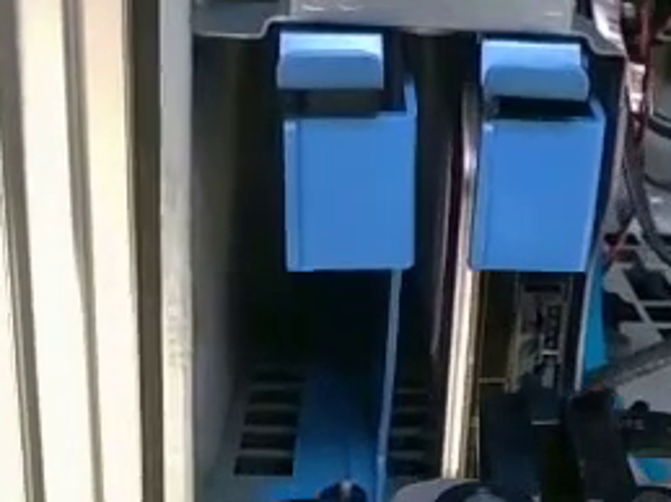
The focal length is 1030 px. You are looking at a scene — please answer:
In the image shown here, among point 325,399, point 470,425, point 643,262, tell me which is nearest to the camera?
point 470,425

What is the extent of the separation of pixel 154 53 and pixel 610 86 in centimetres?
7.2

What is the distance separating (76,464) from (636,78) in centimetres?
22.1

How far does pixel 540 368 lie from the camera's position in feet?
0.607

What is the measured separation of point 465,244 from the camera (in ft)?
0.576

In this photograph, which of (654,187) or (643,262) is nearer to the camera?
(643,262)

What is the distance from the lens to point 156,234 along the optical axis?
0.156 meters

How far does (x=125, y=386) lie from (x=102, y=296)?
0.032 metres

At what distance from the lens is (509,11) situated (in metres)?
0.156

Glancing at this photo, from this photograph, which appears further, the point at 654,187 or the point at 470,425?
the point at 654,187

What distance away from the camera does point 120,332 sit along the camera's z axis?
0.342 metres

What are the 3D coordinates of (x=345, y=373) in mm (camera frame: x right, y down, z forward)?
(3, 31, 275)

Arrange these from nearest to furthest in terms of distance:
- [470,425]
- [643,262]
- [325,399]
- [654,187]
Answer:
1. [470,425]
2. [325,399]
3. [643,262]
4. [654,187]

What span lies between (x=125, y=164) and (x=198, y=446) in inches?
6.34

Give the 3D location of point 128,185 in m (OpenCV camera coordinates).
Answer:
(-0.063, -0.021, 0.325)

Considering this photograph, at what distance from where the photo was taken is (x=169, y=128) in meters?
0.150

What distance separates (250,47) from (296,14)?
1.1cm

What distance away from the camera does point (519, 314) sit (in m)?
0.180

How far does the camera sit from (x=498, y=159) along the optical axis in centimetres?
16.4

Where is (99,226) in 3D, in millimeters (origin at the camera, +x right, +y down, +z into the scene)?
(-72, -9, 330)

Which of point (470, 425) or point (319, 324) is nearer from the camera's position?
point (470, 425)

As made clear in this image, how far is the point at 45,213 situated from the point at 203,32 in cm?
18.5

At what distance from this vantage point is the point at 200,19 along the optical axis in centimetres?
15.8
